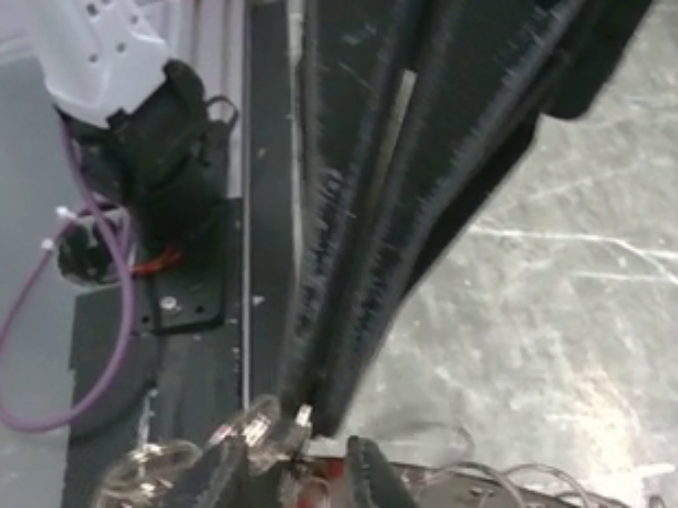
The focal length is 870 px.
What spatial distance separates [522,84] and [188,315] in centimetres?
49.7

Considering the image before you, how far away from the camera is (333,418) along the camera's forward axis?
0.483 feet

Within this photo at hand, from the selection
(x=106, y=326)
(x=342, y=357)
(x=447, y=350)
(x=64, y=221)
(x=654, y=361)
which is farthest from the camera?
(x=64, y=221)

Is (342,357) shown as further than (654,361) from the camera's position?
No

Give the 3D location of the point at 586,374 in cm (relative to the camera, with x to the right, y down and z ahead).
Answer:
(14.8, 7.3, 51.5)

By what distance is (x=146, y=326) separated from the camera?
604mm

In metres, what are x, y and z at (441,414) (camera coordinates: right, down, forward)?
(0.062, 0.098, 0.520)

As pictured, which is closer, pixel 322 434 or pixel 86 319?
pixel 322 434

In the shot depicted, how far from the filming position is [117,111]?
1.724 ft

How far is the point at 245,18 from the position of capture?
0.81 m

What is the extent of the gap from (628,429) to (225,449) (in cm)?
40.3

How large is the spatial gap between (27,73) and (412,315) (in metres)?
0.48

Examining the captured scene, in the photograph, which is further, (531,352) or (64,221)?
(64,221)

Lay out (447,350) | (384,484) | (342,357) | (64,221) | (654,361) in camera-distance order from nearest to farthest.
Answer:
(384,484), (342,357), (654,361), (447,350), (64,221)

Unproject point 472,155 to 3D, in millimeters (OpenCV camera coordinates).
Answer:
(20, -14, 131)

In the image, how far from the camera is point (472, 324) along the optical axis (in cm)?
55.5

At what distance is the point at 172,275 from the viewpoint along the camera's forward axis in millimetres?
627

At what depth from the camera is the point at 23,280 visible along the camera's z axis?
66.4cm

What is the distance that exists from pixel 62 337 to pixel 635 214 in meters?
0.41

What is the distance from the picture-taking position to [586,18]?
153 mm

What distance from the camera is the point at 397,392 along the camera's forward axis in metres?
0.54

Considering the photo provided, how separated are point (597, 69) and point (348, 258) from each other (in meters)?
0.07

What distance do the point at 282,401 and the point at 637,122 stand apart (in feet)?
1.79
